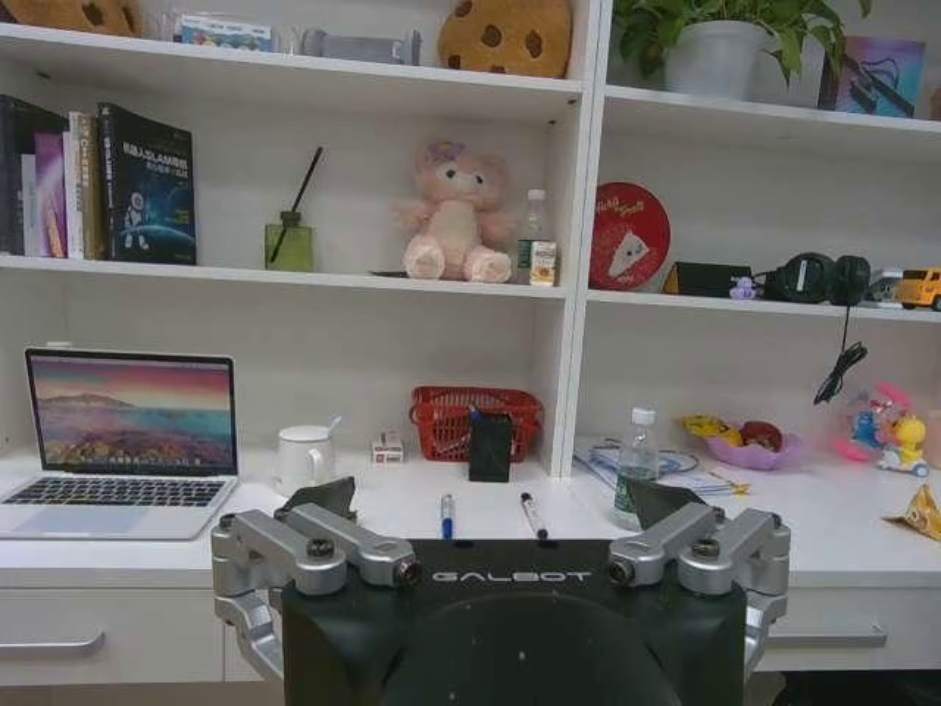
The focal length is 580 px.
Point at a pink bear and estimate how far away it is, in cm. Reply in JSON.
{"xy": [459, 224], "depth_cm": 108.1}
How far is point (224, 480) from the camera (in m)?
0.913
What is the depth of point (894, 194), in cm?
128.5
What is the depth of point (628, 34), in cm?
106.8
